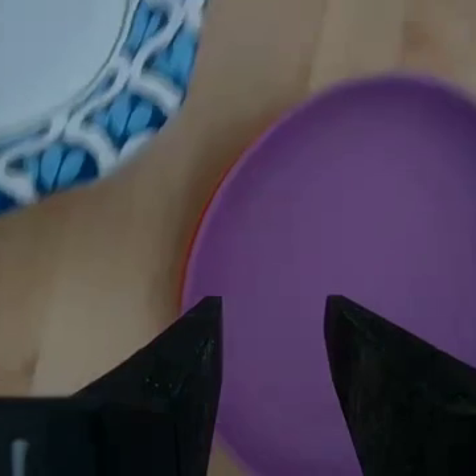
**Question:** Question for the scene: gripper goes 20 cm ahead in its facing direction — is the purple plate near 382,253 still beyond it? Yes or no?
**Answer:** no

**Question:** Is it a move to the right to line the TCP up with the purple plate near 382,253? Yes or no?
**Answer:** yes

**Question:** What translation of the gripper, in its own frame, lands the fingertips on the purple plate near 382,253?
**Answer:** right 6.7 cm, down 2.9 cm, forward 11.9 cm

